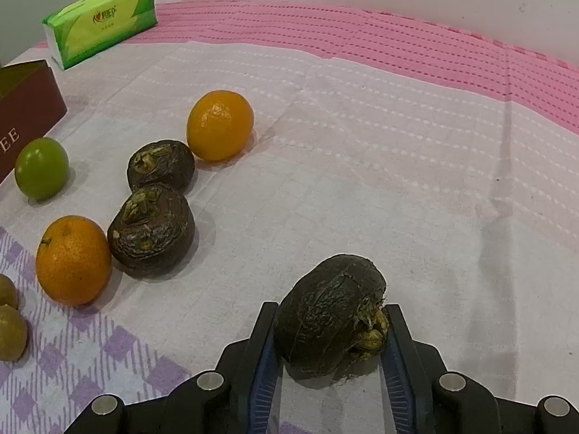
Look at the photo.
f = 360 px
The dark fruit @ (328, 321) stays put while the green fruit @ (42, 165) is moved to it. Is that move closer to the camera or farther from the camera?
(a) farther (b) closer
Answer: (b)
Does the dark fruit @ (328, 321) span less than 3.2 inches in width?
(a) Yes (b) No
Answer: (a)
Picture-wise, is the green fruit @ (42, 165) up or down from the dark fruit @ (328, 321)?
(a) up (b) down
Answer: (a)
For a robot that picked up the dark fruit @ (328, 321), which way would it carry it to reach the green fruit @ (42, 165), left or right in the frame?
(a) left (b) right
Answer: (a)
